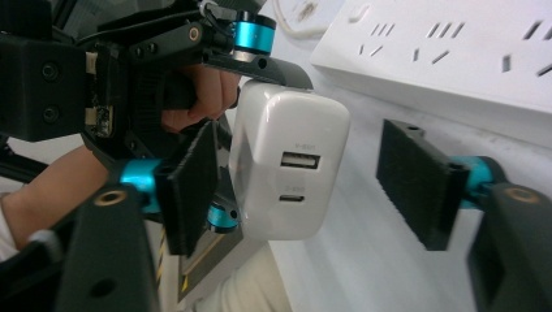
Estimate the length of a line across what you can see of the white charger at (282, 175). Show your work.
Physical span ~ 4.8 cm
Edges: (271, 240), (298, 90)
Apparent span = sqrt((298 - 271)**2 + (240 - 90)**2) = 152 px
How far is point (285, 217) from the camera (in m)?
0.090
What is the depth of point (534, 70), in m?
0.098
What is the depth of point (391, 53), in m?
0.154
